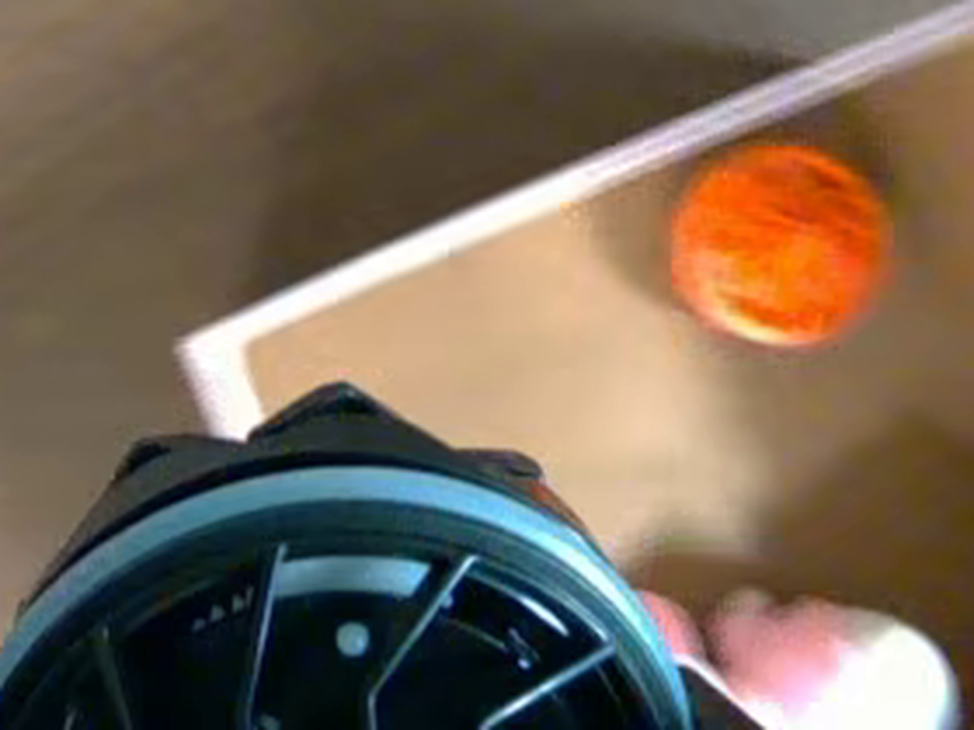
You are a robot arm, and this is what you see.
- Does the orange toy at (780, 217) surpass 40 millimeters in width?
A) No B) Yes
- B) Yes
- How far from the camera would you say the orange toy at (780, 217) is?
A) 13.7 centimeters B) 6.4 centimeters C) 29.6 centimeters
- C) 29.6 centimeters
